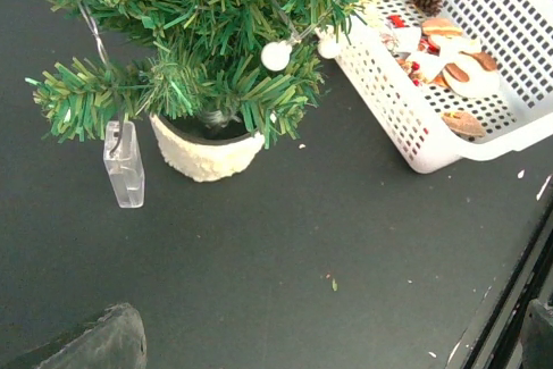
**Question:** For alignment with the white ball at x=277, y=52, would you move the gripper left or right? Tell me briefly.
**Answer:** Looks like left.

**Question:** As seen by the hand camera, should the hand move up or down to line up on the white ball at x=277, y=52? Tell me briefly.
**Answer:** Up in the wrist-cam view.

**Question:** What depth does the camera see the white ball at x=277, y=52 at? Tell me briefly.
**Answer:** Roughly 24 cm.

